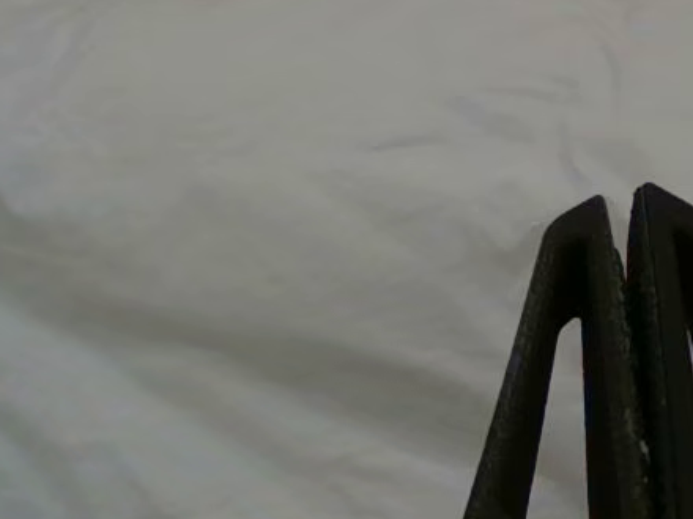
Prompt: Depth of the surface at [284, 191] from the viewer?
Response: Approximately 19.2 inches.

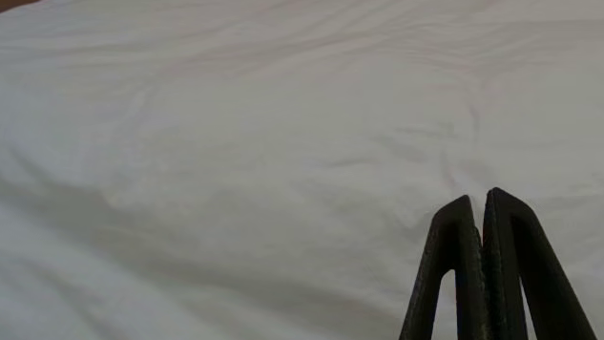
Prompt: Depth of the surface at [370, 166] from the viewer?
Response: Approximately 18.8 inches.

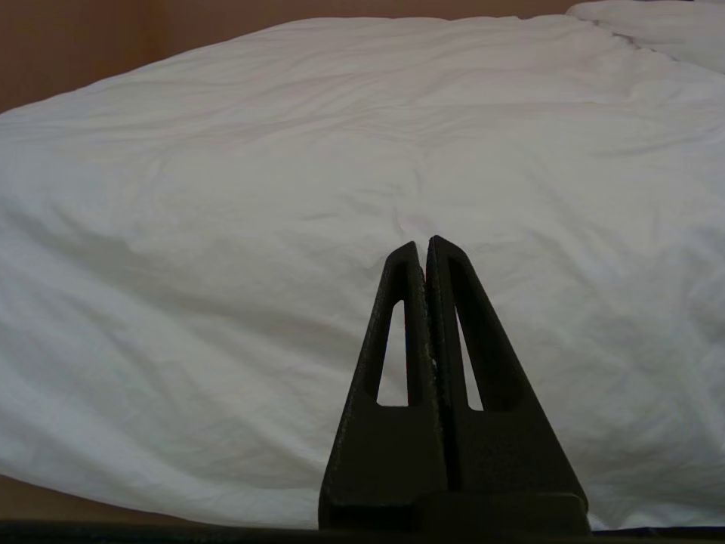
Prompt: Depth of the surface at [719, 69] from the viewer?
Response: Approximately 29.3 inches.

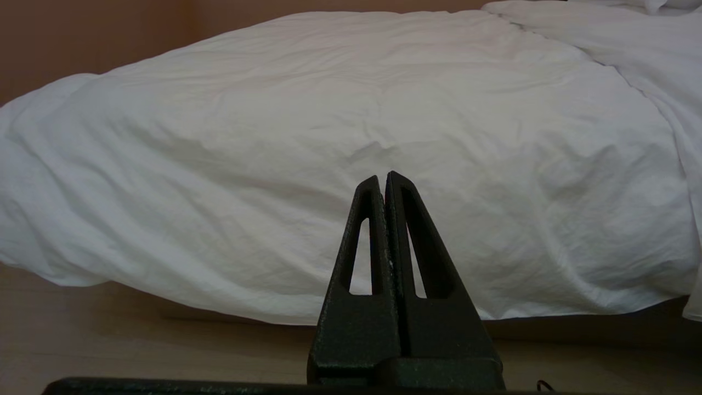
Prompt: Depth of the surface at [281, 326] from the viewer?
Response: Approximately 35.7 inches.

